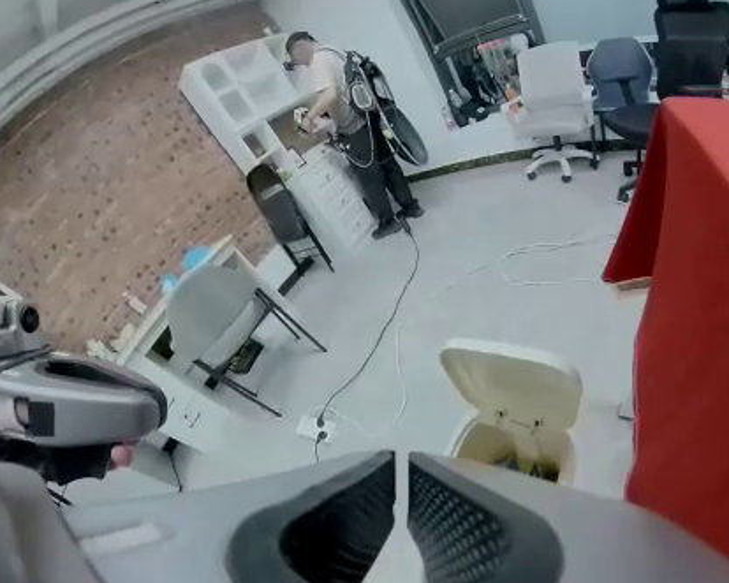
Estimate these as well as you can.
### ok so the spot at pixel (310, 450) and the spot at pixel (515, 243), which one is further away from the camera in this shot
The spot at pixel (515, 243)

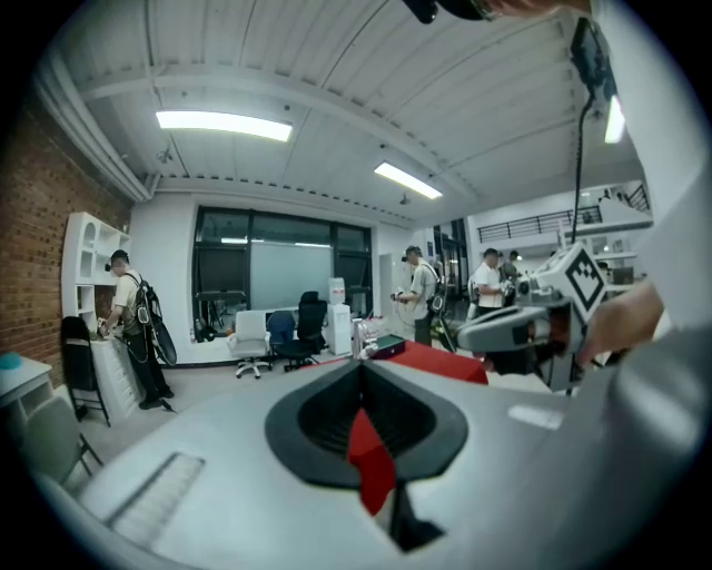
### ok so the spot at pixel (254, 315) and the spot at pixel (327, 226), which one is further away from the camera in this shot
The spot at pixel (327, 226)

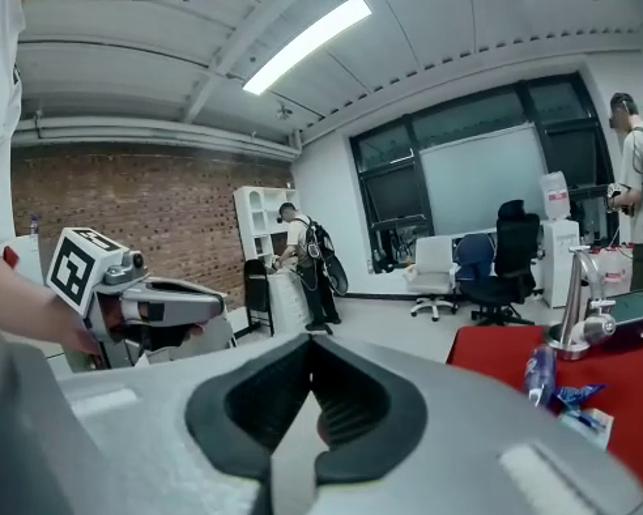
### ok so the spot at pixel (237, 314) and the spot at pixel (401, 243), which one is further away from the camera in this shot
The spot at pixel (401, 243)

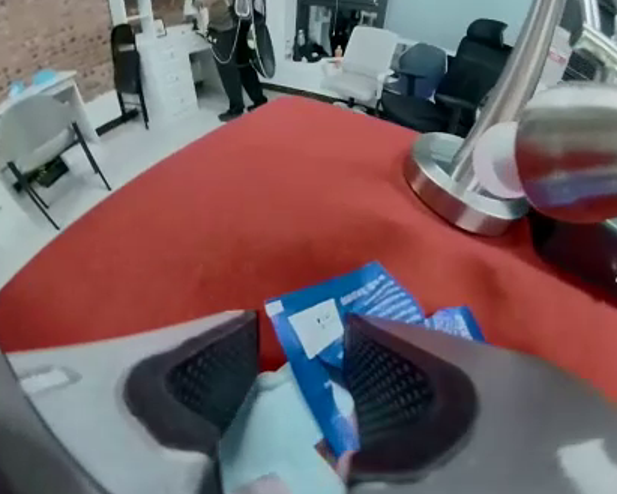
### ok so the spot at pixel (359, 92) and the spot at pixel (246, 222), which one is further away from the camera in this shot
The spot at pixel (359, 92)

